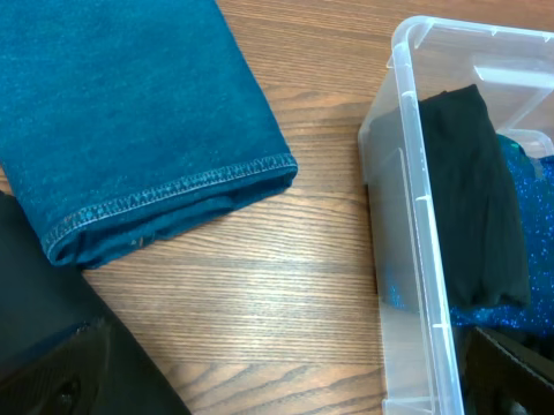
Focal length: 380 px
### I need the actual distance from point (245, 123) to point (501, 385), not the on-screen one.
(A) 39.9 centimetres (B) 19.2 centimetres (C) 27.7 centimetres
(C) 27.7 centimetres

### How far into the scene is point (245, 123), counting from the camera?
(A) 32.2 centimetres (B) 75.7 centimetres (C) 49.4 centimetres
(A) 32.2 centimetres

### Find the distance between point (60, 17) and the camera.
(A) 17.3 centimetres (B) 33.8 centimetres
(B) 33.8 centimetres

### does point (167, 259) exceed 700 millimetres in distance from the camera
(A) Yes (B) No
(B) No

